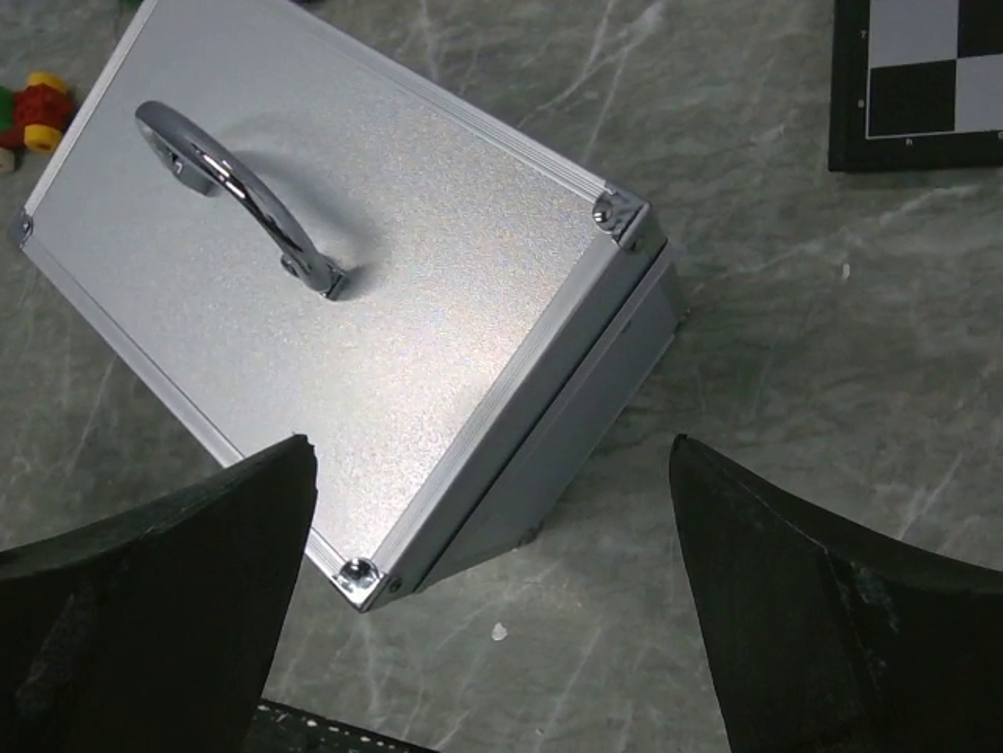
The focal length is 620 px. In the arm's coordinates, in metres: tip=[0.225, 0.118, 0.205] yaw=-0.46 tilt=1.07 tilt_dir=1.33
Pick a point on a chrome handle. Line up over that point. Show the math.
Chrome handle: pixel (193, 156)
Spot straight below the gripper: (642, 460)
Error right in the picture ≈ -0.099 m
Error up in the picture ≈ 0.092 m
Picture right, in the arm's axes = (cos(yaw), sin(yaw)) = (cos(-0.46), sin(-0.46)) = (0.896, -0.444)
Picture up, in the arm's axes = (-sin(yaw), cos(yaw)) = (0.444, 0.896)
Move = error right · picture right + error up · picture up = -0.099 · (0.896, -0.444) + 0.092 · (0.444, 0.896) = (-0.048, 0.126) m
Goal = tip + move = (0.225, 0.118) + (-0.048, 0.126) = (0.177, 0.244) m
Length of the move = √((-0.048)² + 0.126²) = 0.135 m
Lined up already (within 0.02 m)? 0.135 ≥ 0.02, so no
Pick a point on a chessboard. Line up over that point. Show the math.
Chessboard: pixel (917, 63)
Spot straight below the gripper: (642, 460)
Error right in the picture ≈ 0.138 m
Error up in the picture ≈ 0.185 m
Picture right, in the arm's axes = (cos(yaw), sin(yaw)) = (cos(-0.46), sin(-0.46)) = (0.896, -0.444)
Picture up, in the arm's axes = (-sin(yaw), cos(yaw)) = (0.444, 0.896)
Move = error right · picture right + error up · picture up = 0.138 · (0.896, -0.444) + 0.185 · (0.444, 0.896) = (0.206, 0.104) m
Goal = tip + move = (0.225, 0.118) + (0.206, 0.104) = (0.431, 0.222) m
Length of the move = √(0.206² + 0.104²) = 0.231 m
Lined up already (within 0.02 m)? 0.231 ≥ 0.02, so no
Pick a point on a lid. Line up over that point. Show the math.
Lid: pixel (458, 228)
Spot straight below the gripper: (642, 460)
Error right in the picture ≈ -0.029 m
Error up in the picture ≈ 0.074 m
Picture right, in the arm's axes = (cos(yaw), sin(yaw)) = (cos(-0.46), sin(-0.46)) = (0.896, -0.444)
Picture up, in the arm's axes = (-sin(yaw), cos(yaw)) = (0.444, 0.896)
Move = error right · picture right + error up · picture up = -0.029 · (0.896, -0.444) + 0.074 · (0.444, 0.896) = (0.007, 0.079) m
Goal = tip + move = (0.225, 0.118) + (0.007, 0.079) = (0.232, 0.197) m
Length of the move = √(0.007² + 0.079²) = 0.079 m
Lined up already (within 0.02 m)? 0.079 ≥ 0.02, so no
